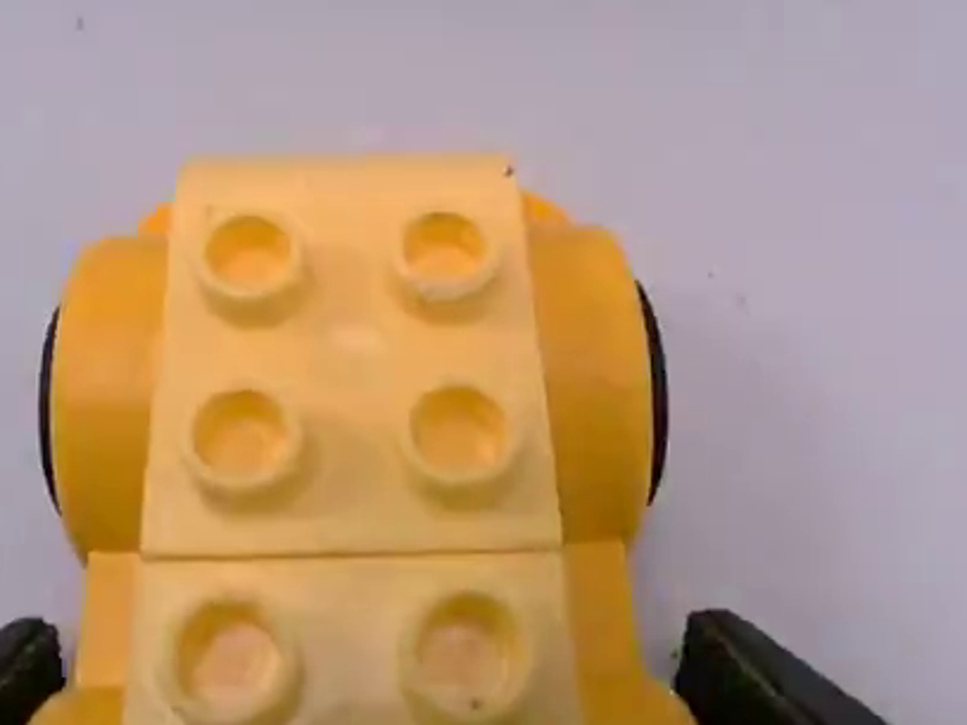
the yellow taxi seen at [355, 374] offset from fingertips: 2 mm to the left, 37 mm up, 6 mm back
